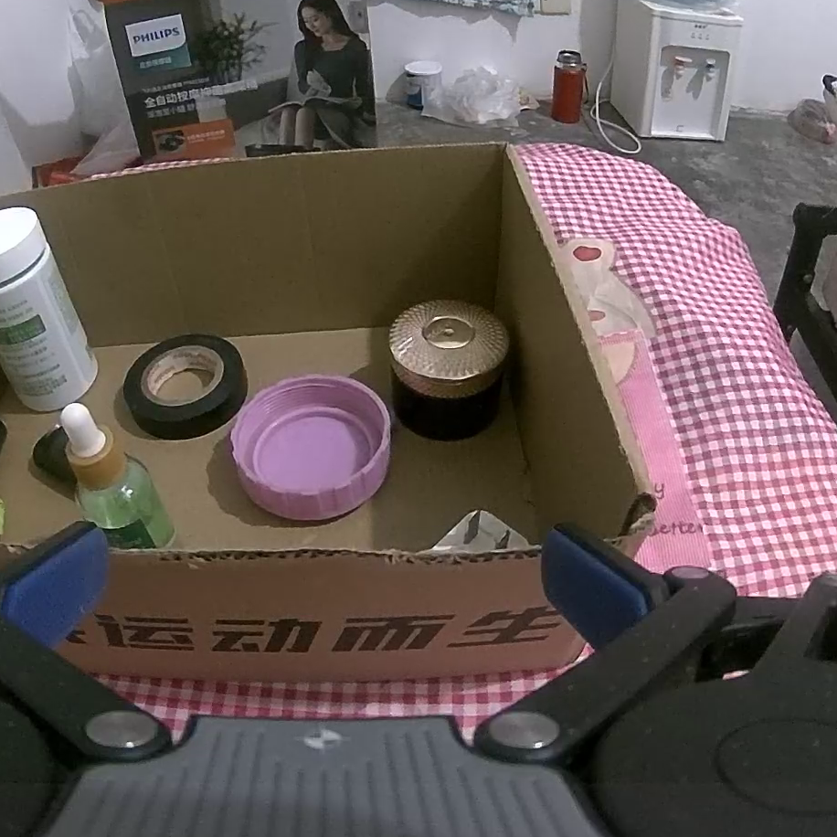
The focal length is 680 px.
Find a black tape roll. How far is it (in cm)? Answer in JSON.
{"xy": [174, 418], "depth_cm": 32.8}
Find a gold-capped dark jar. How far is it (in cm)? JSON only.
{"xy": [448, 349], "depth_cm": 29.7}
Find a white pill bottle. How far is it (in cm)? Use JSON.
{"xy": [1, 258], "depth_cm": 29.3}
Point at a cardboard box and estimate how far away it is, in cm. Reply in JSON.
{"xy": [295, 258], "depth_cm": 35.0}
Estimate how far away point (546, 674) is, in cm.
23.4
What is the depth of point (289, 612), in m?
0.192
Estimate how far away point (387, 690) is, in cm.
23.7
